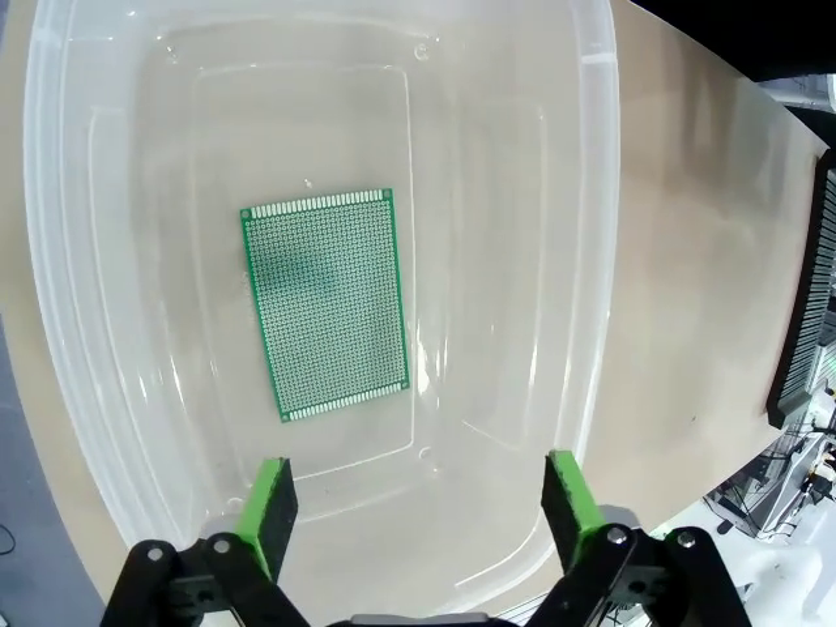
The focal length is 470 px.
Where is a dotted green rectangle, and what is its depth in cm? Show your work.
Position in the image: (320, 254)
Endpoints: (259, 315), (400, 293)
Apparent span = √((400 - 259)² + (315 - 293)²) = 143 px
Actual span ≈ 7.9 cm
Depth = focal length × actual span / apparent span = 470 × 7.9 / 143 = 26.0 cm
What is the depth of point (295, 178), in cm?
22.0
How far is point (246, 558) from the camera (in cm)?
9.0
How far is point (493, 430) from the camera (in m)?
0.335
